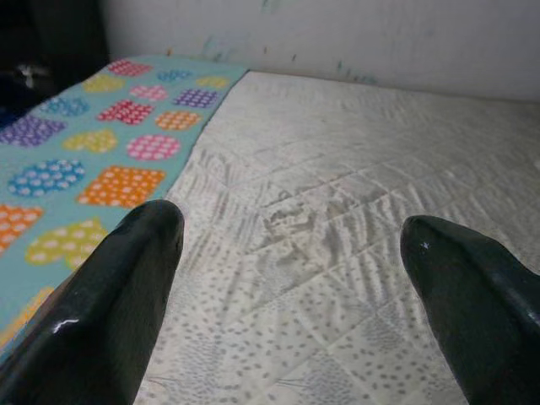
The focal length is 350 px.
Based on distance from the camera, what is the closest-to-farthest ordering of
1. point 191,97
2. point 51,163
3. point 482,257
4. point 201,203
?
point 482,257, point 201,203, point 51,163, point 191,97

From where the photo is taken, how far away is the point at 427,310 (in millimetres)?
89

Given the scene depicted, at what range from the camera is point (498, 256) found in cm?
7.0

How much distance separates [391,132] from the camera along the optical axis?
1009 millimetres

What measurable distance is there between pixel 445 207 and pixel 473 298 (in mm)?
728

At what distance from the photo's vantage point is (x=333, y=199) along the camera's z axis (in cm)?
70.8

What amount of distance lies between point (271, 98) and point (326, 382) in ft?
3.089

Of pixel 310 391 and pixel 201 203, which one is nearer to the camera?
pixel 310 391

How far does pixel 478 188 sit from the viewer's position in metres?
0.795

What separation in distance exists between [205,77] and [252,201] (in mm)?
750

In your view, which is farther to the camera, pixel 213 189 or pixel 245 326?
pixel 213 189

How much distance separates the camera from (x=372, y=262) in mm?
569

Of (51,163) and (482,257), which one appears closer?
(482,257)

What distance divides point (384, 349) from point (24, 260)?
0.547 m

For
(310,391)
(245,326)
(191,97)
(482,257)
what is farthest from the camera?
(191,97)

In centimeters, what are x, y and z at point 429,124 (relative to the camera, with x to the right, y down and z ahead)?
(50.0, -25.2, 108.3)

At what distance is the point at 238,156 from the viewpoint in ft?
2.716

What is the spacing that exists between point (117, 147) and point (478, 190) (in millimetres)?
860

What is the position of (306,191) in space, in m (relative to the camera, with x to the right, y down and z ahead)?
(0.073, -0.024, 0.724)

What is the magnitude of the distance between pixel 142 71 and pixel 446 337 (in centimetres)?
135.3

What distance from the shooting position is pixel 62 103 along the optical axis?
976 millimetres

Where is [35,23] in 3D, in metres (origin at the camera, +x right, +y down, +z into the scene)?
(-0.744, -0.567, 1.068)

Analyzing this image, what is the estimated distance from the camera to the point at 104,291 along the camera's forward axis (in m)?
0.060
